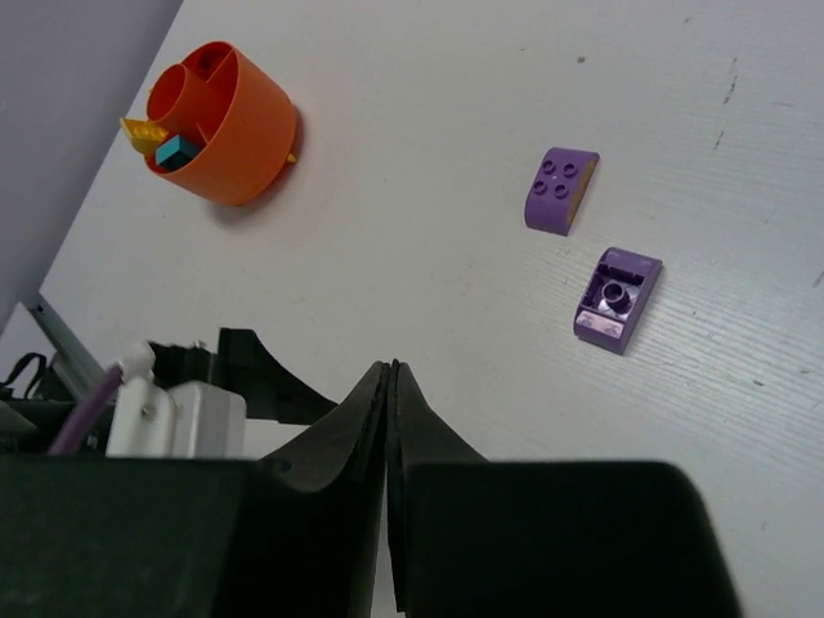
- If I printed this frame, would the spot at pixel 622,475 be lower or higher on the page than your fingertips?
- lower
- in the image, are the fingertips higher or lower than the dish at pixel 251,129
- lower
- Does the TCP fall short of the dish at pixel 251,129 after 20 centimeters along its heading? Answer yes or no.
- yes
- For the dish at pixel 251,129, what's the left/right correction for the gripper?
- left 15.1 centimeters
